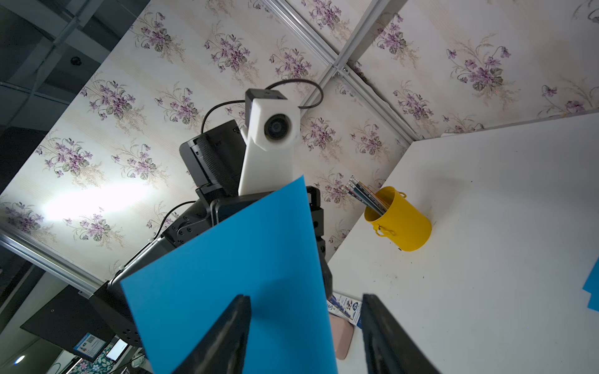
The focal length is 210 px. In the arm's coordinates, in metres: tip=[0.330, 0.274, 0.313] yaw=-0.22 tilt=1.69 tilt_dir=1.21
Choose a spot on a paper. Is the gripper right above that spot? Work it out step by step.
Paper: at (179, 301)
Where the gripper would land: (302, 305)
Gap right in the picture ≈ -0.039 m
Gap up in the picture ≈ 0.004 m
Picture right, in the arm's axes = (cos(yaw), sin(yaw)) = (cos(-0.22), sin(-0.22)) = (0.976, -0.218)
Picture up, in the arm's axes = (-sin(yaw), cos(yaw)) = (0.218, 0.976)
Move = gap right * picture right + gap up * picture up = -0.039 * (0.976, -0.218) + 0.004 * (0.218, 0.976) = (-0.037, 0.012) m
New position = tip + move = (0.330, 0.274) + (-0.037, 0.012) = (0.293, 0.286) m
Length of the move = sqrt((-0.037)^2 + 0.012^2) = 0.039 m
Lined up (within 0.02 m)? 0.039 >= 0.02, so no
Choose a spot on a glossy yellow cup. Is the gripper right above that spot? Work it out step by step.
Glossy yellow cup: at (404, 225)
Where the gripper would land: (302, 305)
Gap right in the picture ≈ 0.042 m
Gap up in the picture ≈ 0.334 m
Picture right, in the arm's axes = (cos(yaw), sin(yaw)) = (cos(-0.22), sin(-0.22)) = (0.976, -0.218)
Picture up, in the arm's axes = (-sin(yaw), cos(yaw)) = (0.218, 0.976)
Move = gap right * picture right + gap up * picture up = 0.042 * (0.976, -0.218) + 0.334 * (0.218, 0.976) = (0.114, 0.317) m
New position = tip + move = (0.330, 0.274) + (0.114, 0.317) = (0.444, 0.591) m
Length of the move = sqrt(0.114^2 + 0.317^2) = 0.337 m
Lined up (within 0.02 m)? 0.337 >= 0.02, so no
